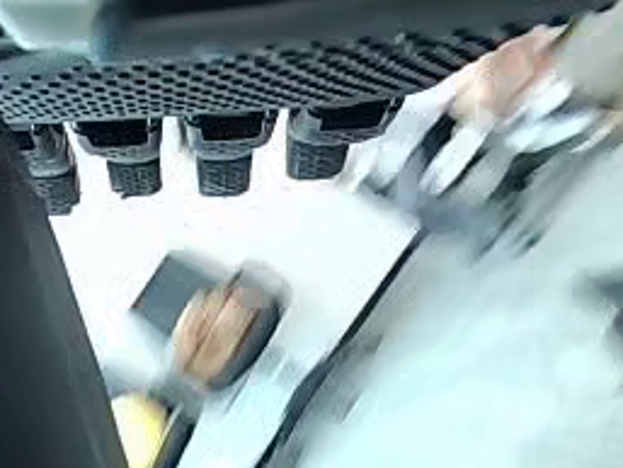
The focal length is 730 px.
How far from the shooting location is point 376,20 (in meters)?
0.061

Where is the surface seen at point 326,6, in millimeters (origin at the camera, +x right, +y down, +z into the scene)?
(1, -17, 58)

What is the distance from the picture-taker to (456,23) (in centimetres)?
6.5

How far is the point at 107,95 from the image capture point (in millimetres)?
87

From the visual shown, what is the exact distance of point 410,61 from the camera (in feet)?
0.271

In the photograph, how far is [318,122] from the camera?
0.414 feet

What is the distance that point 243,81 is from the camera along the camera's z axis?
8.9cm

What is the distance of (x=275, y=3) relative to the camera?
5.7 centimetres

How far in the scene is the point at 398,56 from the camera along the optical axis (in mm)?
82

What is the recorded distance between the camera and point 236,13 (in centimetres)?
5.7

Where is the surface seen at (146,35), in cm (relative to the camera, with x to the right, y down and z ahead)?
(-1.3, -1.5, 5.7)
